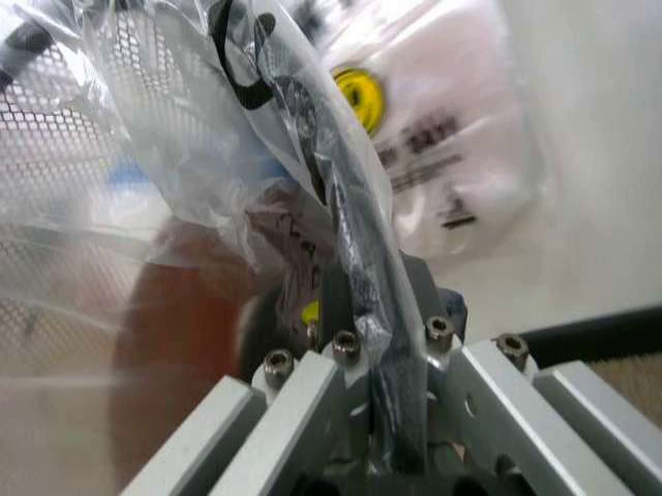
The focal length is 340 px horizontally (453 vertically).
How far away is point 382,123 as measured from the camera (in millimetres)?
362

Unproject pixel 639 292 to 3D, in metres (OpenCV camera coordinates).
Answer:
(0.348, 0.036, 0.370)

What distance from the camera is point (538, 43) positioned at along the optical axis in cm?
31.1

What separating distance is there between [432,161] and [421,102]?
0.048 meters

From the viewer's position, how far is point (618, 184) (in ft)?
1.094

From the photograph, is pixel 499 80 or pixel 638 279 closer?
pixel 499 80

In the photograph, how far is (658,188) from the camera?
32.2 cm

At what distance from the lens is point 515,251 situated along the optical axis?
0.410m

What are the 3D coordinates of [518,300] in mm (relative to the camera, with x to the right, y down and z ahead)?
(249, 49, 434)

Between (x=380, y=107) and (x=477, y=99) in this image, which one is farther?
(x=380, y=107)

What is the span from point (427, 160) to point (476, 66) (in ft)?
0.275

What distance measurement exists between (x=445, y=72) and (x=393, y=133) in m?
0.073

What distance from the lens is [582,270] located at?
384 mm

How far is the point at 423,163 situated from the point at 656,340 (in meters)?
0.310

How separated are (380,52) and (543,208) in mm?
188

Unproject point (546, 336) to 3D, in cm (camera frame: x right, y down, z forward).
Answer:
(28.8, 8.5, 43.7)

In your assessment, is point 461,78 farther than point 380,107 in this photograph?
No

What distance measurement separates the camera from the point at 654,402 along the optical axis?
36.0cm

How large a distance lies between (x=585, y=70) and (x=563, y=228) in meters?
0.129

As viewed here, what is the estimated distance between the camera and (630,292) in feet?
1.227

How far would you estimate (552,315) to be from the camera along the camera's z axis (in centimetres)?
42.3
